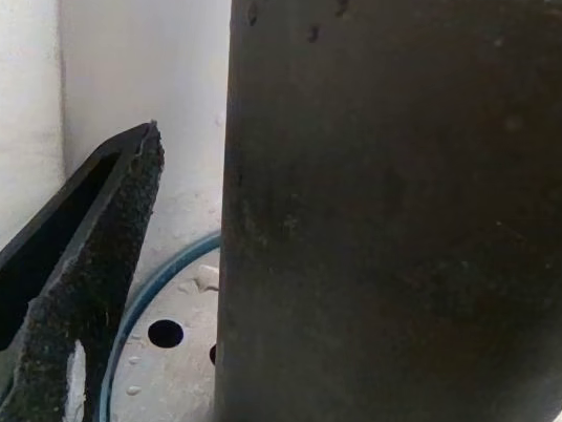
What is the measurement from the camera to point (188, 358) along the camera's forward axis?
161 mm

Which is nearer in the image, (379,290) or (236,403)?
(379,290)

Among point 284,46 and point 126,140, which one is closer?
point 284,46

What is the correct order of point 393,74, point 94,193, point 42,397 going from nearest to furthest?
point 393,74 → point 42,397 → point 94,193

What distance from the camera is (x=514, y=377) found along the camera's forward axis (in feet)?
0.282

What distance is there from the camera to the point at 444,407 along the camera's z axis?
3.57 inches

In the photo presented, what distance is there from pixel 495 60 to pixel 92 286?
0.214ft

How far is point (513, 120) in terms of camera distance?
0.194 feet

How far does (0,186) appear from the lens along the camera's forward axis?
107mm

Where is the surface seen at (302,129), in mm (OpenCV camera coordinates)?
(2, -9, 74)

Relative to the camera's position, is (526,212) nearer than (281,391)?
Yes

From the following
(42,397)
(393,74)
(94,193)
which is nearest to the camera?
(393,74)

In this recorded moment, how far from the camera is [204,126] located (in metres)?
0.162

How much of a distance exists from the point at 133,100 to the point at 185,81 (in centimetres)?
1.8

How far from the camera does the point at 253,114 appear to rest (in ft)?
0.268

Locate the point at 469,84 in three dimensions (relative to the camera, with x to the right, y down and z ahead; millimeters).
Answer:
(17, -11, 58)

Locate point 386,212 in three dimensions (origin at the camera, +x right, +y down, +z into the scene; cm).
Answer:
(1.1, 0.0, 7.2)

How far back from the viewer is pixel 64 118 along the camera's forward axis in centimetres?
10.7

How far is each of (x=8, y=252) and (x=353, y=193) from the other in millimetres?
49

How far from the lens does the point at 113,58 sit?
11.2 centimetres

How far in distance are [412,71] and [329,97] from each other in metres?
0.011
